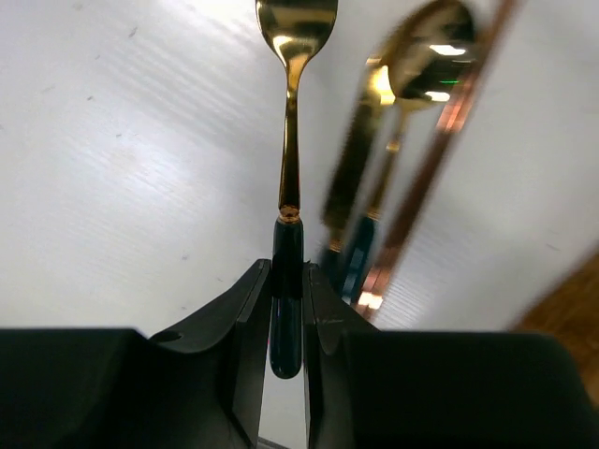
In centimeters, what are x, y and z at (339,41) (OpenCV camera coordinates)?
(1.7, -8.2, 16.1)

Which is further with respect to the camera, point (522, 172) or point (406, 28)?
point (522, 172)

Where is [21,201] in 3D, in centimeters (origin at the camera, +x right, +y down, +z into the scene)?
(-14.6, -1.4, 19.0)

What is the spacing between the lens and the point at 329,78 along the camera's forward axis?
16.7 cm

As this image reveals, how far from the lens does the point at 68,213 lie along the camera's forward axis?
0.19 meters

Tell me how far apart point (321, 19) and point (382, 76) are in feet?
0.17

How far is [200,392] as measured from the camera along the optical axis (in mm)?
53

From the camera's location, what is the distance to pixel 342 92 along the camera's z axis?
0.17 metres

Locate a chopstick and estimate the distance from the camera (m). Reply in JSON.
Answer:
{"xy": [441, 140], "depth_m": 0.179}

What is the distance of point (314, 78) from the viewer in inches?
6.57

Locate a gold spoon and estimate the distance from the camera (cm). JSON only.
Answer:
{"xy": [290, 140], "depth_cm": 13.6}

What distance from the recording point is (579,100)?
6.79 inches

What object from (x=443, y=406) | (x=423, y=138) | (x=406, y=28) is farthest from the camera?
(x=423, y=138)

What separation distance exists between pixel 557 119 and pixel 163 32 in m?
0.19

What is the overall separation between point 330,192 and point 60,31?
141mm

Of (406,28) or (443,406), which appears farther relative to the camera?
(406,28)

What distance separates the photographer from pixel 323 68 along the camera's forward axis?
0.543ft

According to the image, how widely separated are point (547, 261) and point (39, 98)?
0.28m

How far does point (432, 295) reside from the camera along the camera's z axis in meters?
0.22
